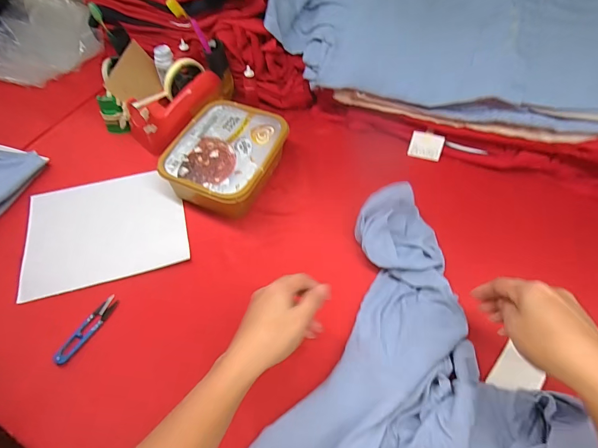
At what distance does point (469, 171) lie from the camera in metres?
0.64

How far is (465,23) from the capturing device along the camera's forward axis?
22.69 inches

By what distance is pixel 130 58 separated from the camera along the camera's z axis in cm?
67.5

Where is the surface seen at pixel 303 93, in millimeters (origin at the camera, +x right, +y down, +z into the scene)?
(7, -255, 680)

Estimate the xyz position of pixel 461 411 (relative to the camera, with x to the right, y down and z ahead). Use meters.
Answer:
(0.166, 0.194, 0.378)

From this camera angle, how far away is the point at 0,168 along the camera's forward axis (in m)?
0.56

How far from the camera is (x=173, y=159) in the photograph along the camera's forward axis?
21.36 inches

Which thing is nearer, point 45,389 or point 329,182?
point 45,389

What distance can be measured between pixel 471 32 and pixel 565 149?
230mm

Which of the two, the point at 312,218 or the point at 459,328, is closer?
the point at 459,328

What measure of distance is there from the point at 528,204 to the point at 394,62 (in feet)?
1.05

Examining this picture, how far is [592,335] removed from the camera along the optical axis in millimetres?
292

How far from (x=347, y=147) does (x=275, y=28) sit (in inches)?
9.65

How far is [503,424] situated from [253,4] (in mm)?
705

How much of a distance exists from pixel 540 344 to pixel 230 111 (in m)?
0.54

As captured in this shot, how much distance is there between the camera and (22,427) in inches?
15.02

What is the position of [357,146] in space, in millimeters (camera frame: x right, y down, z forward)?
(107, -146, 670)

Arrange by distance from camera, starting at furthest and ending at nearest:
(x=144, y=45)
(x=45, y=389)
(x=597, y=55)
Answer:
(x=144, y=45) → (x=597, y=55) → (x=45, y=389)

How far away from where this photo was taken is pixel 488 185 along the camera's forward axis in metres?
0.63

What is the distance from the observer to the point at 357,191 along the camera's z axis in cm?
63.1

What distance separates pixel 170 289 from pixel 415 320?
0.34 m

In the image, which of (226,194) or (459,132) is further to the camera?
(459,132)

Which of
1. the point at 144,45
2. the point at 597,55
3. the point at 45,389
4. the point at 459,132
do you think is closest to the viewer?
the point at 45,389
